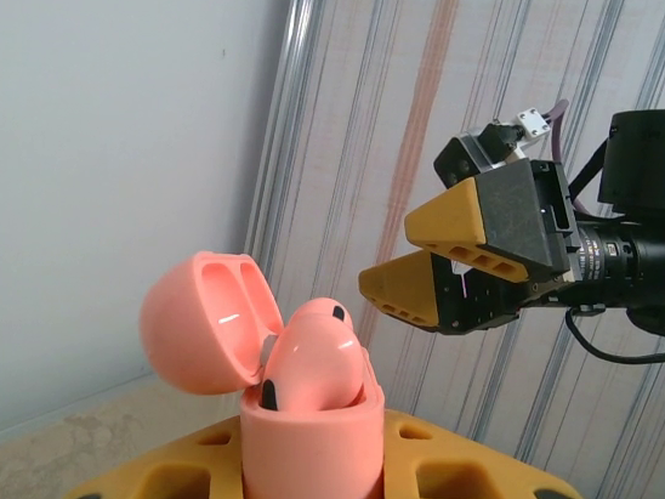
Which has the lower depth value, pixel (250, 443) or pixel (350, 154)?
Pixel (250, 443).
From where the camera stands, is pixel (579, 424) or pixel (135, 374) closer?
Pixel (579, 424).
Give me the range from the camera to pixel (439, 346). Give it in meters.
0.787 m.
Where along the depth axis is pixel (404, 339), counting from the camera, in meters?
0.814 m.
Tell me the distance from the camera to pixel (294, 183). Give it in meters.
0.890 m.
Estimate the distance that separates pixel (579, 424) and pixel (135, 374). Give it in meters.
0.727 m.
